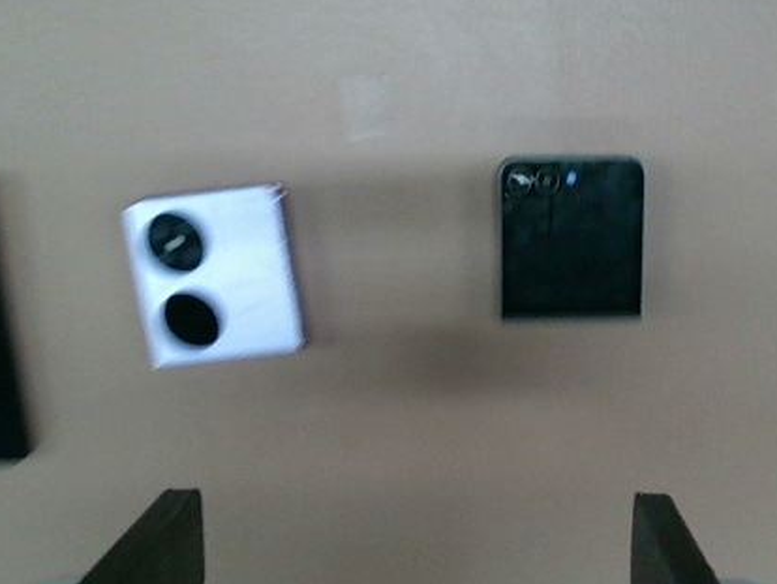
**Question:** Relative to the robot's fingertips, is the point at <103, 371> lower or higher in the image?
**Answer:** higher

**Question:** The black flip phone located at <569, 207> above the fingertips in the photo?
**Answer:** yes

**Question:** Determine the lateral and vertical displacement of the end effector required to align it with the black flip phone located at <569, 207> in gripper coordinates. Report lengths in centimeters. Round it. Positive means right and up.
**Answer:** [6, 6]

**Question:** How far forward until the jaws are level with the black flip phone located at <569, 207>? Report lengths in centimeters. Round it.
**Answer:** 20

